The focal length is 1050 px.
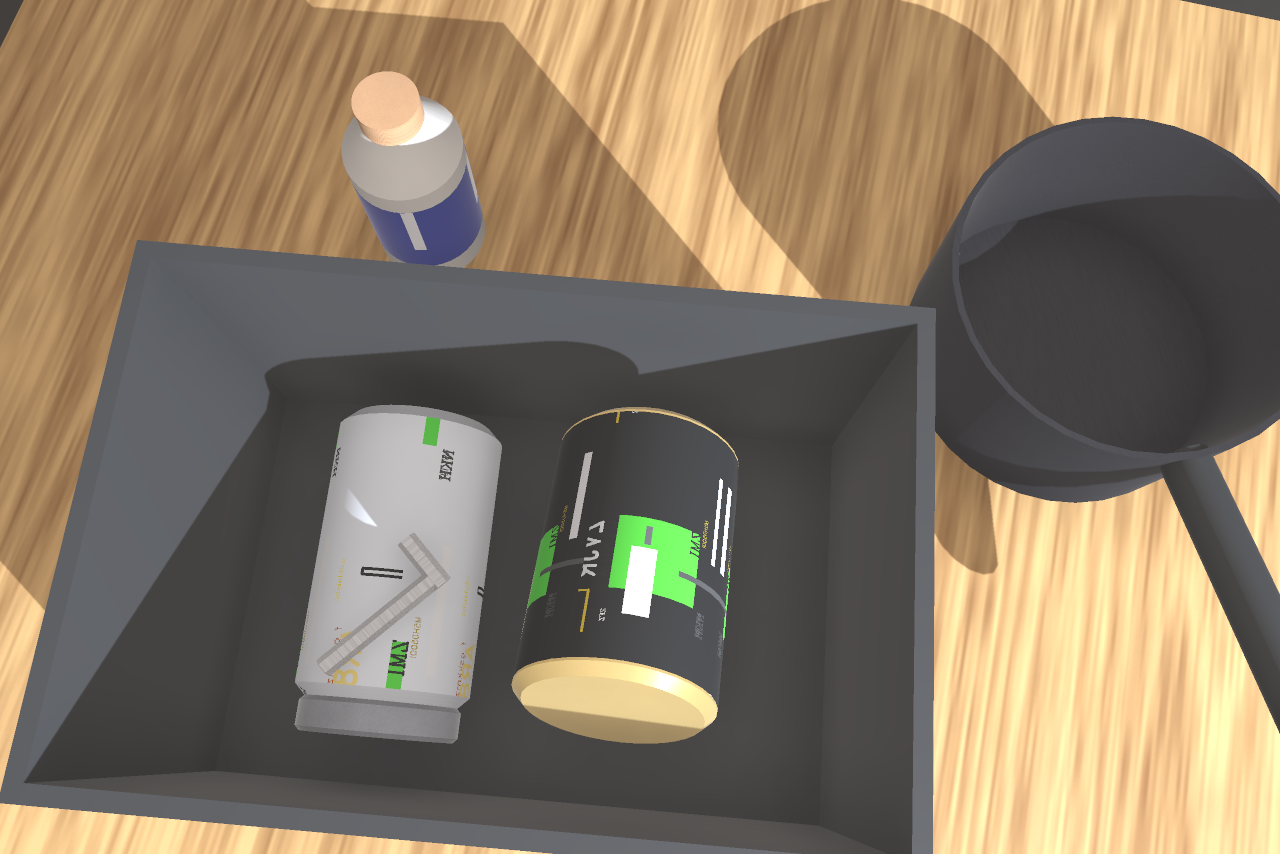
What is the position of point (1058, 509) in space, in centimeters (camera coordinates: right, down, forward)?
(21.7, 4.3, 54.6)

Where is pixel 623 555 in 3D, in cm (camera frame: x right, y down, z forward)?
(-0.6, 4.5, 36.8)

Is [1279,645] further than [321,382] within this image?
No

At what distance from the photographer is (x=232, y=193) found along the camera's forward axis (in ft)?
1.939

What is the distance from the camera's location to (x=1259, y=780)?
0.509 m

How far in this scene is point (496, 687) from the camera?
51.3 cm

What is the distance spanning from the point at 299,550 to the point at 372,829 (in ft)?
0.727

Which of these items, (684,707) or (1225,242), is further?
(1225,242)

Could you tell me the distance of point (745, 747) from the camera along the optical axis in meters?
0.506

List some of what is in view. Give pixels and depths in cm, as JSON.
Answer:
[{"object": "jar", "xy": [367, 568], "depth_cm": 45.2}, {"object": "hex key", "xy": [392, 608], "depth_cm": 44.1}]

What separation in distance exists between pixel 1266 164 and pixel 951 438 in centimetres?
26.1

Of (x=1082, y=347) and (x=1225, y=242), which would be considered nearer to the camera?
(x=1225, y=242)

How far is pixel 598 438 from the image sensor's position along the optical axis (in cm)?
40.1

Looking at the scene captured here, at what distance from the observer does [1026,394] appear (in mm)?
559

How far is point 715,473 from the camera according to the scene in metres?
0.401

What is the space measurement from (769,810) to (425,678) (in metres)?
0.177

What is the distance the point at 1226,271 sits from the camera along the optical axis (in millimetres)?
541

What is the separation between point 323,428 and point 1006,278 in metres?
0.376
